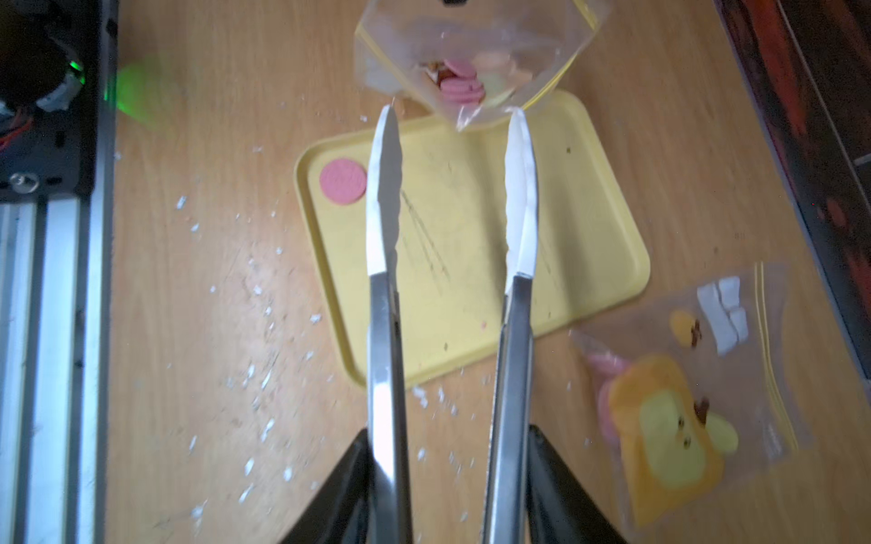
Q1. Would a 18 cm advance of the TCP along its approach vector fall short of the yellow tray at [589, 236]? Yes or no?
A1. yes

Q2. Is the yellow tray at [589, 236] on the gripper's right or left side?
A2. right

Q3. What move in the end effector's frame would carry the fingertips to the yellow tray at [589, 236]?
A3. right 15.0 cm; down 2.4 cm; forward 23.3 cm

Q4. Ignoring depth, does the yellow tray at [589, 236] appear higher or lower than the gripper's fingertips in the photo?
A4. higher

